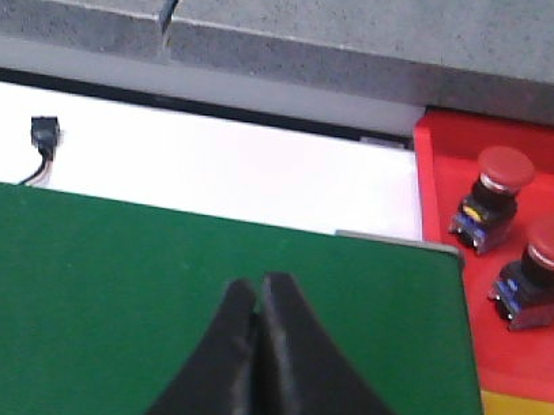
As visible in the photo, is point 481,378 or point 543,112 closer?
point 481,378

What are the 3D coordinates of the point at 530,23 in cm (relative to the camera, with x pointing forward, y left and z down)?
(57.0, -21.6, -15.7)

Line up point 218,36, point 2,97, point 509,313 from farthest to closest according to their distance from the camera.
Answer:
point 2,97, point 218,36, point 509,313

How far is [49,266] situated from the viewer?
1.210 ft

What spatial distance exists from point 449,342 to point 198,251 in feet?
0.48

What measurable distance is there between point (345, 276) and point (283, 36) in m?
0.21

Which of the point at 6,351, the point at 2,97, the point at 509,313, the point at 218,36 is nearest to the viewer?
the point at 6,351

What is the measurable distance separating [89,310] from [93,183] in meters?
0.18

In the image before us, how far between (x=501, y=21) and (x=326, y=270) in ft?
1.01

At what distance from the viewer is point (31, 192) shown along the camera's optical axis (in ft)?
1.32

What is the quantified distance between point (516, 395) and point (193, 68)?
0.34 meters

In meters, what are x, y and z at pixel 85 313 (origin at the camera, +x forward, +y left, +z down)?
(0.352, 0.099, 0.055)

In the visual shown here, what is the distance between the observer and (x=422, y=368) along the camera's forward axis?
14.04 inches

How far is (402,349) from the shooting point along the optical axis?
0.36 metres

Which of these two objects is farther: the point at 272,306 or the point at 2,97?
the point at 2,97

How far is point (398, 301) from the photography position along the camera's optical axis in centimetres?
38.3

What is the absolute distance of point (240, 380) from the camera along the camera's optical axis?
0.271 feet

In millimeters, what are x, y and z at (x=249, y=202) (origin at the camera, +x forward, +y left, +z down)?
(517, 21, -4)

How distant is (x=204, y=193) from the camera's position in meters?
0.52

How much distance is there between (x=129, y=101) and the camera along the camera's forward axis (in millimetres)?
583

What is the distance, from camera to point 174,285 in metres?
0.37

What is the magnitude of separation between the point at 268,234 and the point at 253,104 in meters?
0.20

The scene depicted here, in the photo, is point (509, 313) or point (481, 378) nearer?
point (481, 378)
